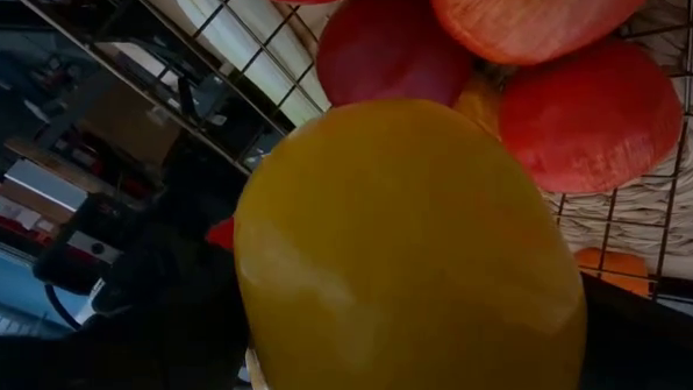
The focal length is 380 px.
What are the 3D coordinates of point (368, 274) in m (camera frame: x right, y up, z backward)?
(0.004, -0.014, -0.066)

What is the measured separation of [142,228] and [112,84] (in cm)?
203.4

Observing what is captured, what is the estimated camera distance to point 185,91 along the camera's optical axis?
17.81 inches

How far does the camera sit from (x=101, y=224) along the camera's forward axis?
22.9 cm

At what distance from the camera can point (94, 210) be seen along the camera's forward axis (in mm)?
226

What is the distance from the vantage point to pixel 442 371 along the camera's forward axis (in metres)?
0.064

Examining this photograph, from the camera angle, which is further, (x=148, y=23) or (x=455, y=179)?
(x=148, y=23)

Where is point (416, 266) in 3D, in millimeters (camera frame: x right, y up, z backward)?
(12, -12, -65)

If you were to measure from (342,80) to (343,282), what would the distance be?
13.8 cm

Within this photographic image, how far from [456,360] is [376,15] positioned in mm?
148

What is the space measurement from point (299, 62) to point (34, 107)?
3.439 meters

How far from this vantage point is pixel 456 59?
0.175 metres

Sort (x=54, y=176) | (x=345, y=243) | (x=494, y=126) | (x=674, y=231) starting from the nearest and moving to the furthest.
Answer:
(x=345, y=243) < (x=494, y=126) < (x=674, y=231) < (x=54, y=176)

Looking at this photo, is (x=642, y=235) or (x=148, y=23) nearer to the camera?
(x=642, y=235)

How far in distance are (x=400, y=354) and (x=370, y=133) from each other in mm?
41

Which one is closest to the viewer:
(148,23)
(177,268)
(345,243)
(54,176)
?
(345,243)

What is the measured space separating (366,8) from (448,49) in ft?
0.135

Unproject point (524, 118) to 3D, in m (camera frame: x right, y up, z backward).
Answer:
(0.087, 0.037, -0.180)

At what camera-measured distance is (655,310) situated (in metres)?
0.066

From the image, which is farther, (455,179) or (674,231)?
(674,231)

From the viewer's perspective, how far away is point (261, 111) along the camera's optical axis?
43.3 centimetres

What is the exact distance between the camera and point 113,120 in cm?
192.5

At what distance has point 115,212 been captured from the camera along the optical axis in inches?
9.20
